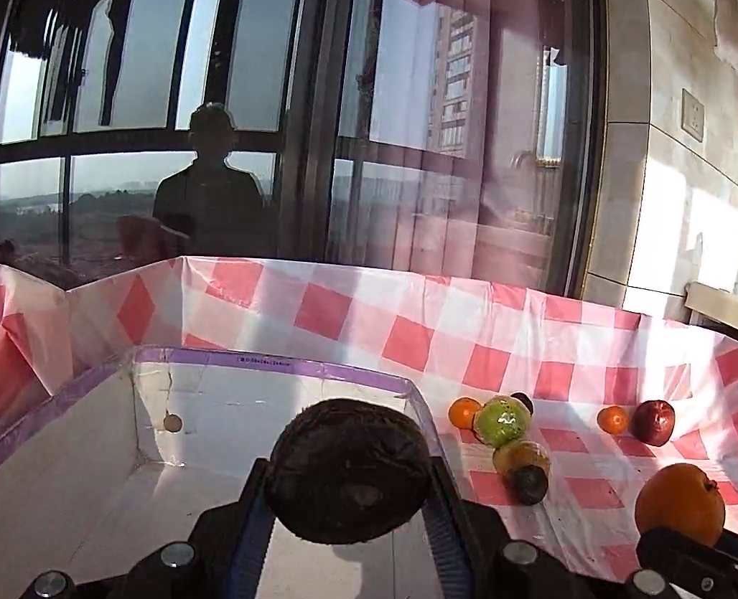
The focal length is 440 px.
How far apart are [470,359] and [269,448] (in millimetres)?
293

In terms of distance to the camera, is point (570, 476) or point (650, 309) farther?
point (650, 309)

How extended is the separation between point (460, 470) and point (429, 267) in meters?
0.44

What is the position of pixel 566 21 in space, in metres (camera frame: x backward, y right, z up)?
(-0.702, 0.394, 0.575)

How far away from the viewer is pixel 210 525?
79mm

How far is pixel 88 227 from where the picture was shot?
1.889ft

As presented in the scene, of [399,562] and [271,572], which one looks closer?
[271,572]

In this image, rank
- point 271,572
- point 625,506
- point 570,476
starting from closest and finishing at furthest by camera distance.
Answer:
point 271,572, point 625,506, point 570,476

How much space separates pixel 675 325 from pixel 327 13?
2.201ft

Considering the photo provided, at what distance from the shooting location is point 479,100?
695mm

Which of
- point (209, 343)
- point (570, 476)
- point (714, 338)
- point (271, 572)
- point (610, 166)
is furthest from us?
point (610, 166)

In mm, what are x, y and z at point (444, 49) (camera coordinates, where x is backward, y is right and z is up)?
(-640, 125, 415)

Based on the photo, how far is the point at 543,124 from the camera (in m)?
0.75

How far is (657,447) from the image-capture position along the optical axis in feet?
1.63

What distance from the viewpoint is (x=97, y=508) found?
10.76 inches

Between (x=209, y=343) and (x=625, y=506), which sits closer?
(x=625, y=506)

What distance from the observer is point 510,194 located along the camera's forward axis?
78.6 cm

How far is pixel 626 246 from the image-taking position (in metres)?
0.69

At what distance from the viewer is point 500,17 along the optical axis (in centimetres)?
65.7

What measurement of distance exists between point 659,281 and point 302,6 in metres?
0.77

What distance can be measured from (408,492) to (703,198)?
976 millimetres

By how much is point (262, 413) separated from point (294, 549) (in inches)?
4.64

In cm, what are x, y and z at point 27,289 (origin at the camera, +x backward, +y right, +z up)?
(-24.0, -23.3, 1.6)
